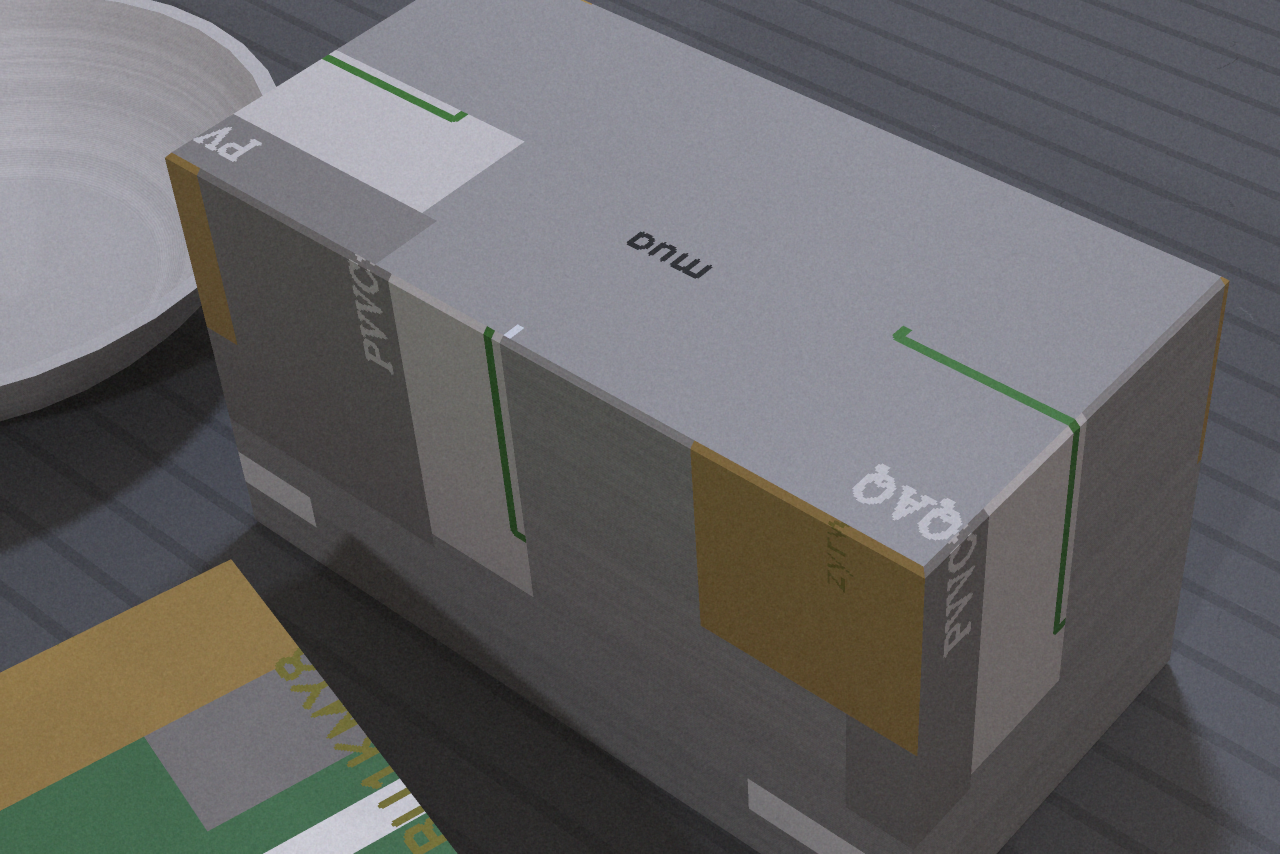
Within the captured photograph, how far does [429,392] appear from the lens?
0.30 metres

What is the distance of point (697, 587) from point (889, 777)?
3.4cm

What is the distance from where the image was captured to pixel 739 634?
11.11 inches

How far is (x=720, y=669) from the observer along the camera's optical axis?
290 millimetres

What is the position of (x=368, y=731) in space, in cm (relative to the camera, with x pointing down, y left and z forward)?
(4.5, 4.0, 33.2)

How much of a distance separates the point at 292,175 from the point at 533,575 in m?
0.07

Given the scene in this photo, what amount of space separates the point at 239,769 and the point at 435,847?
2.9 centimetres

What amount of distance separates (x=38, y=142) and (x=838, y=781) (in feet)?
0.75

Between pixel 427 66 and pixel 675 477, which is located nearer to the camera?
pixel 675 477

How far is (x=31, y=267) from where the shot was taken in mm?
413

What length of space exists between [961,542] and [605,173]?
8.2 cm

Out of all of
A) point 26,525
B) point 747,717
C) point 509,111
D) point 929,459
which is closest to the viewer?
point 929,459

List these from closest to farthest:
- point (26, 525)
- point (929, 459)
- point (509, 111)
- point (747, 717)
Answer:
1. point (929, 459)
2. point (747, 717)
3. point (509, 111)
4. point (26, 525)

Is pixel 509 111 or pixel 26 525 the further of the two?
pixel 26 525

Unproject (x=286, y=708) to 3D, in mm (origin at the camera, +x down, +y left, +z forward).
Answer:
(37, 46, 290)

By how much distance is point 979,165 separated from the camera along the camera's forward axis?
1.395ft

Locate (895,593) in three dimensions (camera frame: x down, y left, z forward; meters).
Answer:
(0.019, -0.029, 0.254)

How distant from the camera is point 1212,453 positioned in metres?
0.36

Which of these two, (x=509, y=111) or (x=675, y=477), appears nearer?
(x=675, y=477)

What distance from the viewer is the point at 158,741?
0.29 m

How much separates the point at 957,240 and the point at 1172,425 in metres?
0.04

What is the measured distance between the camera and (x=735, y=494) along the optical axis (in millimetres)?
265

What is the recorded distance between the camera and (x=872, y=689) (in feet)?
0.88
